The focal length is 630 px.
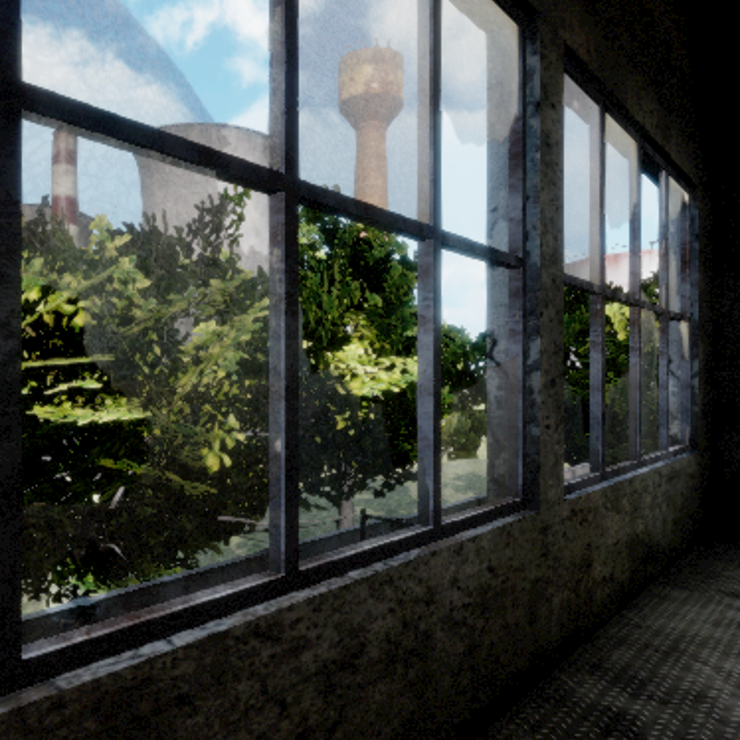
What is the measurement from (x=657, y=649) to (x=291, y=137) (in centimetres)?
370

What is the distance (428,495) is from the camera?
9.06 feet

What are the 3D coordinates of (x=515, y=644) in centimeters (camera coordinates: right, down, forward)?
(70, 136, 323)

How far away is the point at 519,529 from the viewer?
10.8ft

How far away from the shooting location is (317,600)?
201cm

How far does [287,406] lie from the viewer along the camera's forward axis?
2009mm

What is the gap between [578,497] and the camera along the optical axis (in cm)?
399

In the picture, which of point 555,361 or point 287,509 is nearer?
point 287,509

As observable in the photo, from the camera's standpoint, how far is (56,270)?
785cm

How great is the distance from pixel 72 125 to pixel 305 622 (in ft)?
5.10

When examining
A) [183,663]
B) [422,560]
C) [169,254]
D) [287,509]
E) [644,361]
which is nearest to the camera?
[183,663]

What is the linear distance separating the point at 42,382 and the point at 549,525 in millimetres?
6056

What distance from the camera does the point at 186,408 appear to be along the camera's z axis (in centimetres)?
826

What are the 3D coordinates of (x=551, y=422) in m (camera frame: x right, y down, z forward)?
(0.97, 0.29, 3.64)

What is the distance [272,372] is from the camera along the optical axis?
204 cm

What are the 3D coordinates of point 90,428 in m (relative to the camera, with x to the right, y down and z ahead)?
(-3.74, 0.79, 8.02)

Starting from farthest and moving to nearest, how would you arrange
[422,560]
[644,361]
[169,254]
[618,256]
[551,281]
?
[618,256] → [644,361] → [169,254] → [551,281] → [422,560]

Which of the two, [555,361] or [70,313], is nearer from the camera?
[555,361]

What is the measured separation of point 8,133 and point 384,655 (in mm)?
2037

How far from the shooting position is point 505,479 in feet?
11.9

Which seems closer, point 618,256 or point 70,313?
point 70,313

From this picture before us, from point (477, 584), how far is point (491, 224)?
1.95 metres

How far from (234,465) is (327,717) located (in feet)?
21.6
